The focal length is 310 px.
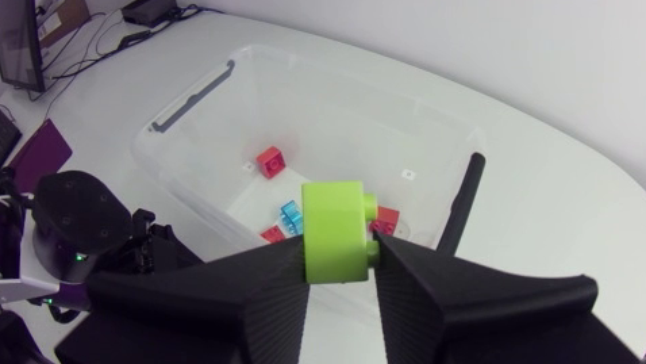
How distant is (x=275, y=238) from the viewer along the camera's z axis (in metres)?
0.35

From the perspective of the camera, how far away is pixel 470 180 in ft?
0.67

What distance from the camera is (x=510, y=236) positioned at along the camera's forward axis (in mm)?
365

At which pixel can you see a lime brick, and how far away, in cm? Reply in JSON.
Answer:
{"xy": [337, 229], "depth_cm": 9.8}

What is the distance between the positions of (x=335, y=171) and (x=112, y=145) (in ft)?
1.44

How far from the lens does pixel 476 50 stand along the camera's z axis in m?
0.49

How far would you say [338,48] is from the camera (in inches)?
24.66

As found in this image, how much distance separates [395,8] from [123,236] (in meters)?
0.58

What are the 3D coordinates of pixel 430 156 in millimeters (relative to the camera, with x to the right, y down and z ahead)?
(105, -24, 287)

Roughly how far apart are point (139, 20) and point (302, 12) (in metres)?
0.59

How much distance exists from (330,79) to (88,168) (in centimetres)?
49.2

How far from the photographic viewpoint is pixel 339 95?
0.988ft

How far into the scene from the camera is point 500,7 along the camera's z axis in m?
0.40

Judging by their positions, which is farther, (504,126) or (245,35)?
(245,35)

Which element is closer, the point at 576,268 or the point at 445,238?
the point at 445,238

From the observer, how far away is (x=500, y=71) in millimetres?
486

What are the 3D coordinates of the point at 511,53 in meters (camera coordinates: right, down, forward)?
(0.340, -0.230, 0.446)

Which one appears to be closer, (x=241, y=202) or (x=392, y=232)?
(x=392, y=232)
